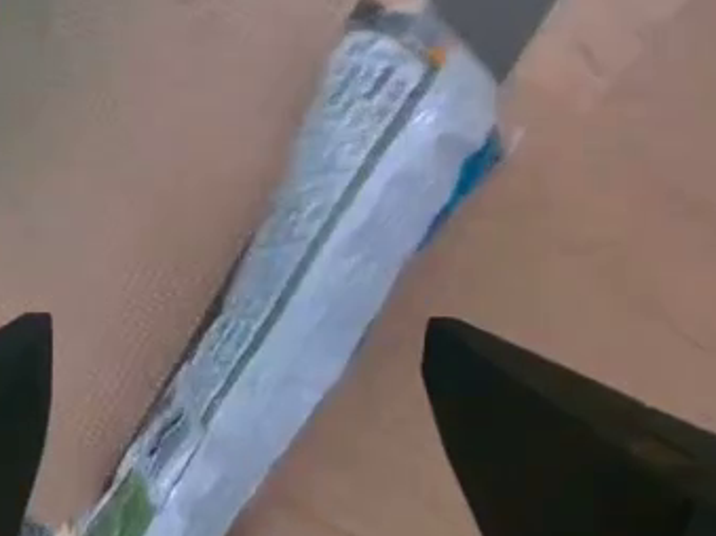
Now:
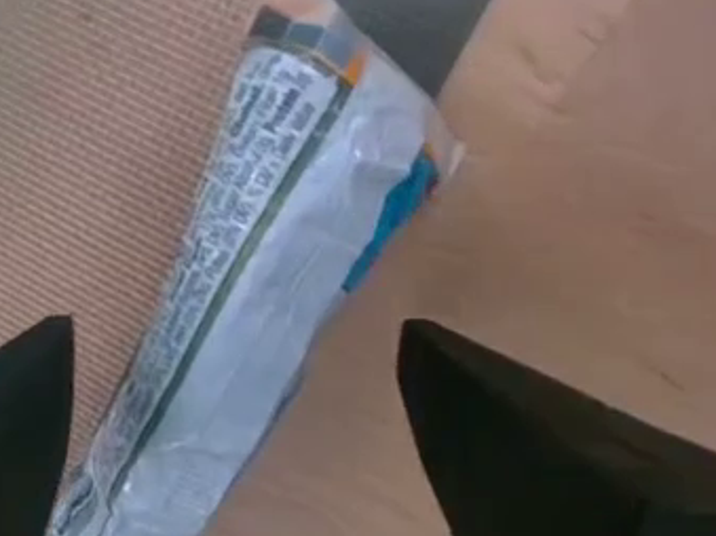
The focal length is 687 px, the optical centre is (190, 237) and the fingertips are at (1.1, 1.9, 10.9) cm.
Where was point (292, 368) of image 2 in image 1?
[374, 309]
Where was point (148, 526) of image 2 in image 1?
[236, 447]
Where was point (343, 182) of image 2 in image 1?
[427, 149]
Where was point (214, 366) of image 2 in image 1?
[309, 302]
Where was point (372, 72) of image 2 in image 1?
[454, 58]
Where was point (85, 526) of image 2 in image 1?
[177, 447]
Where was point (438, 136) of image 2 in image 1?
[502, 117]
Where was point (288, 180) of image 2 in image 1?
[381, 143]
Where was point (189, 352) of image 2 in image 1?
[287, 290]
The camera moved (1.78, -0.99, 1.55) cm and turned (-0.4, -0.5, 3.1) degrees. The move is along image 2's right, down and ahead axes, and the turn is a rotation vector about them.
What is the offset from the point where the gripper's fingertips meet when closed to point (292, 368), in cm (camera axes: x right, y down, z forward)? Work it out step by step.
Same point in image 1: (374, 309)
Lens distortion: small
Without the rotation = (374, 309) rotated by (0.4, 0.5, -3.1) degrees = (384, 294)
Disparity in x = 384 - 292 = 92 px
Pixels from centre = 384 - 190 = 194 px
Depth = (focal length · move right - pixels from centre · move ahead) / disparity = (687 · 1.78 - 194 · 1.55) / 92 = (1222.86 - 300.7) / 92 = 922.16 / 92 = 10.0 cm
Right of the camera = (x - centre x) · depth / focal length = (292 - 190) · 10.0 / 687 = 1.5 cm
Down from the camera = (y - centre y) · depth / focal length = (368 - 237) · 10.0 / 687 = 1.9 cm
From the fingertips = (right, down, depth) - fingertips = (1.5, 1.9, 10.0) - (1.1, 1.9, 10.9) = (0.4, 0.0, -0.9) cm
Between the fingers? yes
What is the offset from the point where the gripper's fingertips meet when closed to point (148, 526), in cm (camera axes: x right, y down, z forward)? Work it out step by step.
Same point in image 1: (236, 447)
Lens distortion: small
Without the rotation = (236, 447) rotated by (0.4, 0.5, -3.1) degrees = (253, 439)
Disparity in x = 253 - 148 = 105 px
Pixels from centre = 253 - 190 = 63 px
Depth = (focal length · move right - pixels from centre · move ahead) / disparity = (687 · 1.78 - 63 · 1.55) / 105 = (1222.86 - 97.65) / 105 = 1125.21 / 105 = 10.7 cm
Right of the camera = (x - centre x) · depth / focal length = (148 - 190) · 10.7 / 687 = -0.7 cm
Down from the camera = (y - centre y) · depth / focal length = (526 - 237) · 10.7 / 687 = 4.5 cm
From the fingertips = (right, down, depth) - fingertips = (-0.7, 4.5, 10.7) - (1.1, 1.9, 10.9) = (-1.8, 2.6, -0.2) cm
Between the fingers? no
